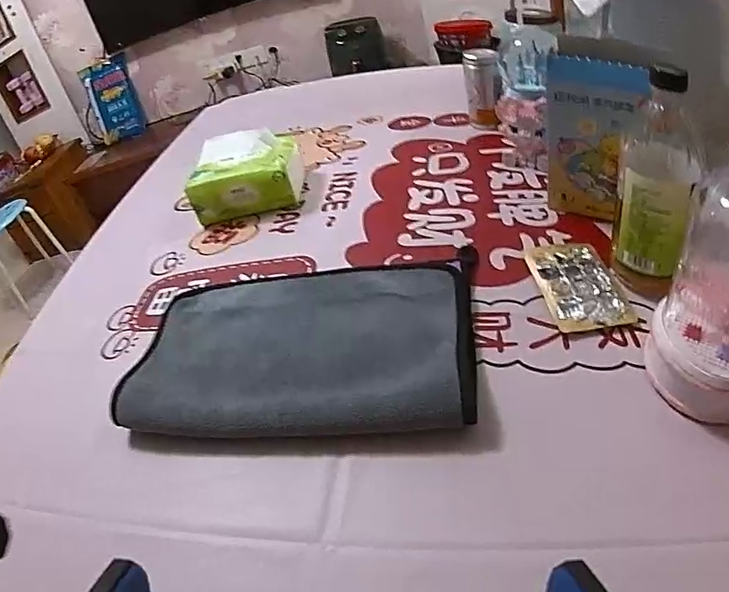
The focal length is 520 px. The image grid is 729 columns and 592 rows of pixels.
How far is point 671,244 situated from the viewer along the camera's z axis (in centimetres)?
37.7

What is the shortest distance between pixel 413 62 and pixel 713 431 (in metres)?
2.143

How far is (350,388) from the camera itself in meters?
0.373

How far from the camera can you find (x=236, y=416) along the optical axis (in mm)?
371

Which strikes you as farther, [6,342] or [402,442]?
[6,342]

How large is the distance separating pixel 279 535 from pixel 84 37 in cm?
270.5

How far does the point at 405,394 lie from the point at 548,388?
0.111m

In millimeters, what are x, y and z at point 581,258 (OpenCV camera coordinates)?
(203, -43, 460)

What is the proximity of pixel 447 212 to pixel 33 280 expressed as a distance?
2532 mm

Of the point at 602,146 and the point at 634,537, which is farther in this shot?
the point at 602,146

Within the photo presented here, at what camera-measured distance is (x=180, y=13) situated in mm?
2021

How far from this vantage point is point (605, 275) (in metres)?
0.434

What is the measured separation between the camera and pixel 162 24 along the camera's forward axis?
2058 mm

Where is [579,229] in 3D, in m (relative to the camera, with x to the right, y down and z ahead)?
(0.221, -0.077, 0.505)

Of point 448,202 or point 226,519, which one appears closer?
point 226,519

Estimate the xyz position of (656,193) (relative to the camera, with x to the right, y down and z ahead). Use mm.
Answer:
(224, -92, 355)

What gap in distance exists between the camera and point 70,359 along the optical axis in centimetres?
51.4

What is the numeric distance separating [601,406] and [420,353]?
142 mm

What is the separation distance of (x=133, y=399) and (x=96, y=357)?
0.481ft

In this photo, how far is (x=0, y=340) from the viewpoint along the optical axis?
201.9cm

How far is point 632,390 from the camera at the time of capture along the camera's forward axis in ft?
1.147

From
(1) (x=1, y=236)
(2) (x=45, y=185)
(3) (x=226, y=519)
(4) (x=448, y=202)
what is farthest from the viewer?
(1) (x=1, y=236)

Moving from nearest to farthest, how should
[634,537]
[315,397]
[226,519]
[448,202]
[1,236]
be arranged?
[634,537]
[226,519]
[315,397]
[448,202]
[1,236]
